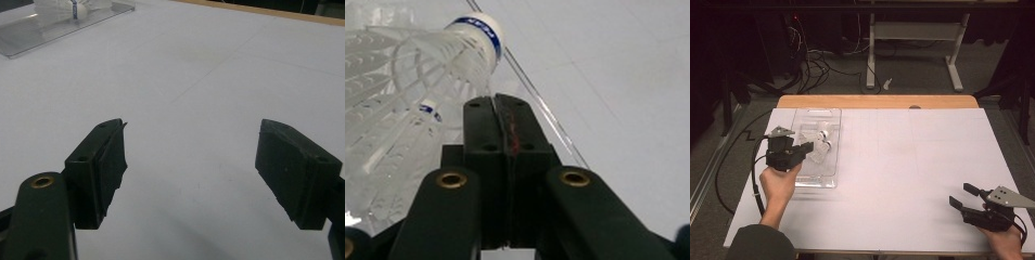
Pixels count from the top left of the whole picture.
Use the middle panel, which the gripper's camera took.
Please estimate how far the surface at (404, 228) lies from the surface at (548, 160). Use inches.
about 1.6 inches

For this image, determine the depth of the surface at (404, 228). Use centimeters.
about 6.2 centimeters

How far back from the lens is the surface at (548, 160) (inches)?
about 3.6 inches

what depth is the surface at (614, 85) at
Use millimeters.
about 339 millimeters

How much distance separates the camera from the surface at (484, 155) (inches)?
about 3.4 inches

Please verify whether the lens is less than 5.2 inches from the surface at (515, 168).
yes

